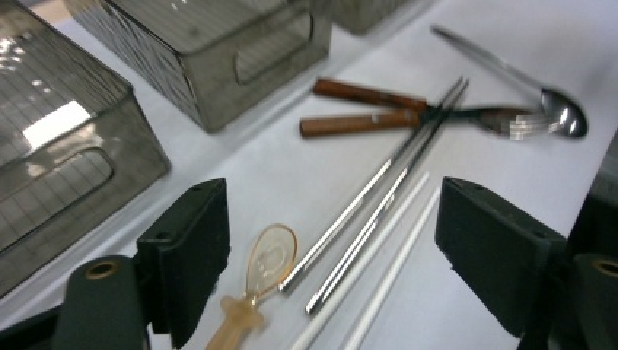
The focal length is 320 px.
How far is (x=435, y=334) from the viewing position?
18.0 cm

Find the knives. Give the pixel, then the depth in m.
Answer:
(372, 95), 0.274 m

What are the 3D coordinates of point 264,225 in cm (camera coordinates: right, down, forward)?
(-3.0, 3.4, 21.6)

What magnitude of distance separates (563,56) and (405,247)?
28.9 centimetres

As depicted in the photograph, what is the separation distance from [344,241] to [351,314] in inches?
1.79

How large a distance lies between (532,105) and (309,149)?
209 mm

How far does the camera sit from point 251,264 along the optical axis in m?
0.201

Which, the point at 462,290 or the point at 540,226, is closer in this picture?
the point at 540,226

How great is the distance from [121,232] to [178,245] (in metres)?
0.176

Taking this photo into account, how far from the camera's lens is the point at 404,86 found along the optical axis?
296 millimetres

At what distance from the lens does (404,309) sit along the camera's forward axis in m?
0.188

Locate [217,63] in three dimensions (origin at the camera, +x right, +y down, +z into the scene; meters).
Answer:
(-0.062, -0.076, 0.214)

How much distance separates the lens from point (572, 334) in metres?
0.058

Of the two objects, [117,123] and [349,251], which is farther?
[349,251]

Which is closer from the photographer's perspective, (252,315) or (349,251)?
(252,315)

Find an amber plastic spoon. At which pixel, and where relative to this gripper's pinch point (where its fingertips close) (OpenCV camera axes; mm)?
(266, 263), offset (-37, 48, 88)

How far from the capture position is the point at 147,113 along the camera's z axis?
27.1cm

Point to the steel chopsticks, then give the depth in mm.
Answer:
(373, 215), 222 mm

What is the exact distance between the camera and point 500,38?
342 millimetres

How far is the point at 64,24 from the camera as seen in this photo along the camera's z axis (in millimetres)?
340
